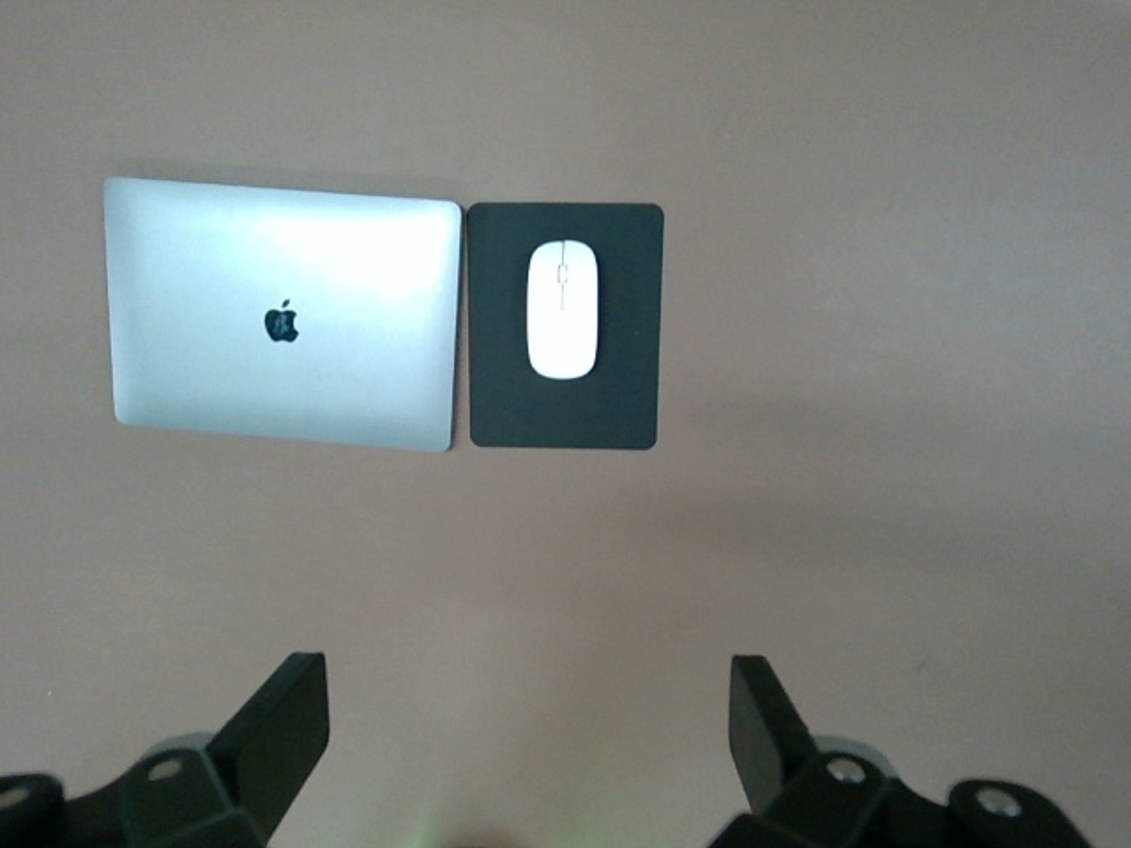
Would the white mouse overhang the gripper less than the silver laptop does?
yes
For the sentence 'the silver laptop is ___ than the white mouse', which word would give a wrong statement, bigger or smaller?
smaller
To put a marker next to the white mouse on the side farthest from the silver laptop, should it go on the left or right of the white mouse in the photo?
right
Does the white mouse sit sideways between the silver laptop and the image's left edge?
no
